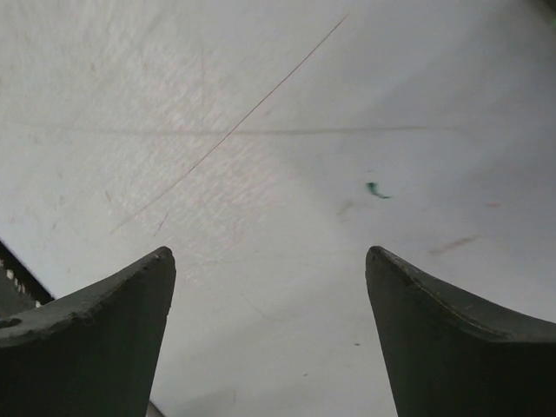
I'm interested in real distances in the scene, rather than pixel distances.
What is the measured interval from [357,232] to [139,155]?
0.130m

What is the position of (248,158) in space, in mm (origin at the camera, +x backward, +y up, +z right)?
(-196, 26, -15)

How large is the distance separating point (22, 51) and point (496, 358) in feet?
0.850

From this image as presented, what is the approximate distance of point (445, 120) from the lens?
0.536ft

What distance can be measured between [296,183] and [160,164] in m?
0.080

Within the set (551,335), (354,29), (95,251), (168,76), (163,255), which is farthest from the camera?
(95,251)

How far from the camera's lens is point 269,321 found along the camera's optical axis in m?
0.236

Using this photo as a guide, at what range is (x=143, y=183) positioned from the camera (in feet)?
0.724

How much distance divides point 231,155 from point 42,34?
0.124 m

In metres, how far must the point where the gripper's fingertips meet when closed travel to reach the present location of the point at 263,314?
0.098

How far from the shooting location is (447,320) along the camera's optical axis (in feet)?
0.266

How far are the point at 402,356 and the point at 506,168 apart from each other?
10.3 centimetres

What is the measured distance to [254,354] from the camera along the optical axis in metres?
0.251

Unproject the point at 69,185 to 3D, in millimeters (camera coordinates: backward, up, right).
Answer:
(-237, 15, -135)

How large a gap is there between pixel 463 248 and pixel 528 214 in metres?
0.032

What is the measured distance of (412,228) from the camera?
0.612 ft

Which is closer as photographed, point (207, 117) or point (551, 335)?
point (551, 335)

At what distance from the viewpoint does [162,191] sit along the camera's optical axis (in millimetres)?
219

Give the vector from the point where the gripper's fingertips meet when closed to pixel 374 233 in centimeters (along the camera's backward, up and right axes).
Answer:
(-4.4, 0.5, 5.4)

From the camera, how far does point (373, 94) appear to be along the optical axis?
167 mm

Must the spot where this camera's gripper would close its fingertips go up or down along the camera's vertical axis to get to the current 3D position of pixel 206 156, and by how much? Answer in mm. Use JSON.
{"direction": "up", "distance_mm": 46}

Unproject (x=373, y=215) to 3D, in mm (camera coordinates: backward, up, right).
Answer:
(-190, -4, 48)

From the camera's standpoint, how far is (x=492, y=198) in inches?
6.73

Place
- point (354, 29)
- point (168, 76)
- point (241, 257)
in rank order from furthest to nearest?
point (241, 257) > point (168, 76) > point (354, 29)

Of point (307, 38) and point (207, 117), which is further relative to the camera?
point (207, 117)

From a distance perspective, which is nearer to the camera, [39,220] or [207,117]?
[207,117]

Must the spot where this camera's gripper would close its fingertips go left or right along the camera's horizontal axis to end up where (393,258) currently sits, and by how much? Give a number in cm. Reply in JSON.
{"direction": "right", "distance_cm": 4.2}
